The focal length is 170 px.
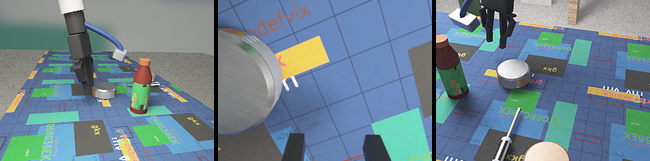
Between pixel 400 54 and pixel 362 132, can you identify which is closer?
pixel 400 54

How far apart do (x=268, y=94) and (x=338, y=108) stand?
2.90 inches

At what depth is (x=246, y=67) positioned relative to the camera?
0.389 ft

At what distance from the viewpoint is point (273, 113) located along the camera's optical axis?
170 mm

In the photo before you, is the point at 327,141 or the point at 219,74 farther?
the point at 327,141

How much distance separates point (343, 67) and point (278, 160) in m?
0.129

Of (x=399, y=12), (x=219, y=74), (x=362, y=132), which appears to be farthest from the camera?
(x=362, y=132)

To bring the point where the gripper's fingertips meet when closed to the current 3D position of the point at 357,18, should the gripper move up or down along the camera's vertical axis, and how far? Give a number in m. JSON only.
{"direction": "up", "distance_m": 0.094}

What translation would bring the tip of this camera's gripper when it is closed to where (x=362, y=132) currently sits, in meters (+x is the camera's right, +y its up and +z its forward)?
(0.034, -0.013, 0.063)

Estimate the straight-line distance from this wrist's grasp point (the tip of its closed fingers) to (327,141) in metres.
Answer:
0.070

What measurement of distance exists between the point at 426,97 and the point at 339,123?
0.297 feet

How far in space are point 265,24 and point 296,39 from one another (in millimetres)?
29

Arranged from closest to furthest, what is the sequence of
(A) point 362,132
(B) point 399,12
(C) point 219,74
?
(C) point 219,74 < (B) point 399,12 < (A) point 362,132

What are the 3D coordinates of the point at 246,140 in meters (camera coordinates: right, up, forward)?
(-0.085, -0.065, 0.180)

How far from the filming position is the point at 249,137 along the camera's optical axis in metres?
0.179

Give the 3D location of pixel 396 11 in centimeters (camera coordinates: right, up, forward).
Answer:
(6.0, 5.8, 14.1)

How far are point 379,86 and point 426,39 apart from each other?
0.058 metres

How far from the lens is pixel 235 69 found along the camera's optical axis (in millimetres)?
119

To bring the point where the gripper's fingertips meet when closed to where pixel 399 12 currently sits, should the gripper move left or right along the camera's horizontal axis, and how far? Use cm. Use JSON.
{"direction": "right", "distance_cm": 5.6}

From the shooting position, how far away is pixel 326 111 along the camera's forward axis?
17.0 centimetres

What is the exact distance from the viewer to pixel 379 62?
0.154m

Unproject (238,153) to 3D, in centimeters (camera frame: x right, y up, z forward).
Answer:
(-9.6, -8.1, 18.5)

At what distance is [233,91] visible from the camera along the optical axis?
0.125 m

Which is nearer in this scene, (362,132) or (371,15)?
(371,15)

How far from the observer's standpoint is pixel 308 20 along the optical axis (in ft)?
0.467

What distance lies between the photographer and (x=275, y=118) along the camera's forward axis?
0.564 ft

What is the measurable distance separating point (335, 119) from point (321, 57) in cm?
6.6
